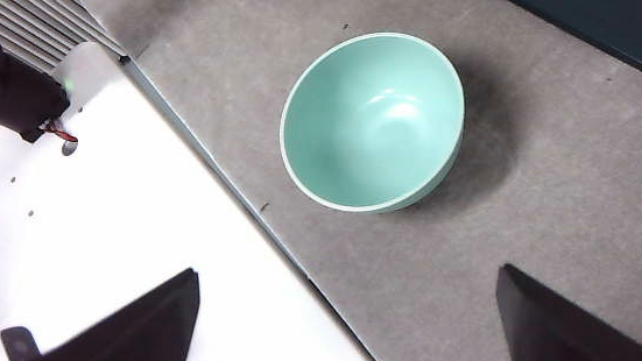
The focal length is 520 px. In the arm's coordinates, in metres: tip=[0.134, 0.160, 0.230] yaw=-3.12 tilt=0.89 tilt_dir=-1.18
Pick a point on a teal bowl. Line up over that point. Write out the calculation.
Teal bowl: at (373, 122)
Spot straight below the gripper: (496, 356)
Gap right in the image ≈ -0.068 m
Gap up in the image ≈ 0.156 m
Image right, in the arm's axes = (cos(yaw), sin(yaw)) = (cos(-3.12), sin(-3.12)) = (-1.000, -0.022)
Image up, in the arm's axes = (-sin(yaw), cos(yaw)) = (0.022, -1.000)
Move = gap right · image right + gap up · image up = -0.068 · (-1.000, -0.022) + 0.156 · (0.022, -1.000) = (0.071, -0.155) m
New position = tip + move = (0.134, 0.160) + (0.071, -0.155) = (0.205, 0.005) m
Distance to move = √(0.071² + (-0.155)²) = 0.170 m
Lined up to begin with (within 0.02 m)? 0.170 ≥ 0.02, so no
